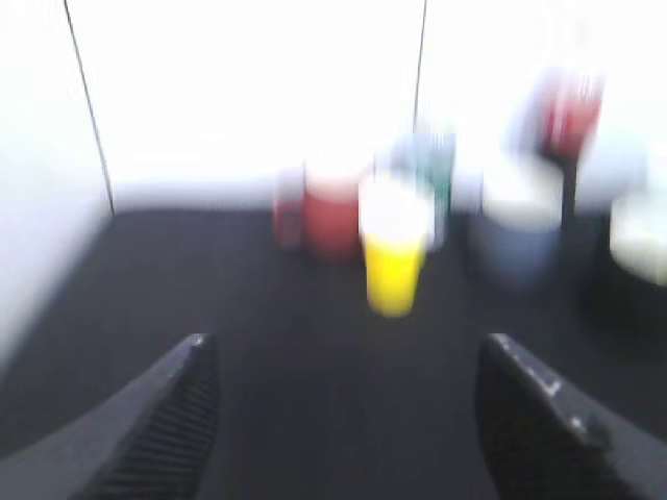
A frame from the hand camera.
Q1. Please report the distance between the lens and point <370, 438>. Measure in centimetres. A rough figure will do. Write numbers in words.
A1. Thirty-eight centimetres.

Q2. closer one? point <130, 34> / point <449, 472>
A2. Point <449, 472>.

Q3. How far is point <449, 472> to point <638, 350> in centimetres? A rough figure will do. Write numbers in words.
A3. Twenty-one centimetres.

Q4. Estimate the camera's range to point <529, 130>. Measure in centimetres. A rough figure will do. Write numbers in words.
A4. Sixty-three centimetres.

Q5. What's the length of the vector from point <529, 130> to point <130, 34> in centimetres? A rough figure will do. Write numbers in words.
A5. Forty-eight centimetres.

